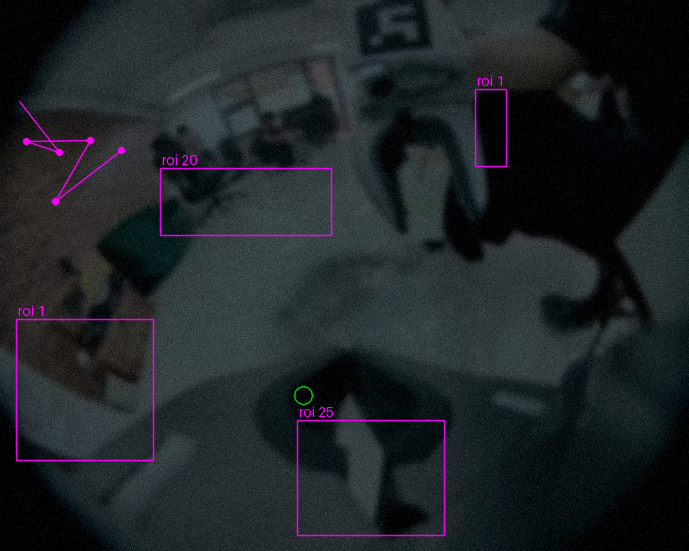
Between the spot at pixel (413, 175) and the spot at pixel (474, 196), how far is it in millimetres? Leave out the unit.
1273
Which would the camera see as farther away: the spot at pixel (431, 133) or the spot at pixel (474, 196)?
spot at pixel (431, 133)
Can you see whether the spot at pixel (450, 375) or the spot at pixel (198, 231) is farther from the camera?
spot at pixel (198, 231)
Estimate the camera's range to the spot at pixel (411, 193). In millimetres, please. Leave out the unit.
918
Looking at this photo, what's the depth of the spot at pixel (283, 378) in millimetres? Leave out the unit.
67
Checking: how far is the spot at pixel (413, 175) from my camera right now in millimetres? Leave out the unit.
1078
